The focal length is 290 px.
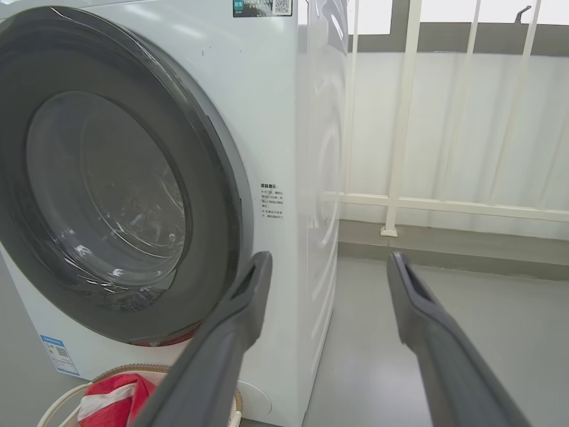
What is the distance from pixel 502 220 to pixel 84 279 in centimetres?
140.4

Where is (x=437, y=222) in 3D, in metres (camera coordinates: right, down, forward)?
(0.679, 0.042, 1.229)

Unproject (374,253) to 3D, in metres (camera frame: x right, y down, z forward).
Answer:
(0.358, 0.161, 1.126)

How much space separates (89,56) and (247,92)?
7.26 inches

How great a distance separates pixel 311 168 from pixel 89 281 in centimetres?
42.0

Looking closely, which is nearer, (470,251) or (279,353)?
(279,353)

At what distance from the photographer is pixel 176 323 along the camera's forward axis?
17.34 inches

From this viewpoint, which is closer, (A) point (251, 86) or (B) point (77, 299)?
(A) point (251, 86)

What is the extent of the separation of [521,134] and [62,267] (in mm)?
1384

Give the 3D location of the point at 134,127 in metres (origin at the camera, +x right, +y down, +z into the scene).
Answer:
(-0.214, -0.122, 0.435)

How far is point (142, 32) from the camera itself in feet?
1.160

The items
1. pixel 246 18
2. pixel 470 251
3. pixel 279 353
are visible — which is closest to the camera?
pixel 246 18

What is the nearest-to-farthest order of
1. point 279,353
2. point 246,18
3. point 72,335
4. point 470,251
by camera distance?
point 246,18 < point 279,353 < point 72,335 < point 470,251

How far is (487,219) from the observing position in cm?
114.8

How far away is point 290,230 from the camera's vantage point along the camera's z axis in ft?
1.251

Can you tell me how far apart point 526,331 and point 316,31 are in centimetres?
94.1

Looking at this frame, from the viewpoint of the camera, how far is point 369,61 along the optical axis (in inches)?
40.83

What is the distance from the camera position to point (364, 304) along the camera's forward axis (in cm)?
89.6

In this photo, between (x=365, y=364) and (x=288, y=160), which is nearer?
(x=288, y=160)

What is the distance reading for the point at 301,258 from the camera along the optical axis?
1.365ft

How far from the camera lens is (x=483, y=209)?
1.050m

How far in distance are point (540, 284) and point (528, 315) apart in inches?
9.24

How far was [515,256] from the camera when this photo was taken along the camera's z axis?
1012 mm
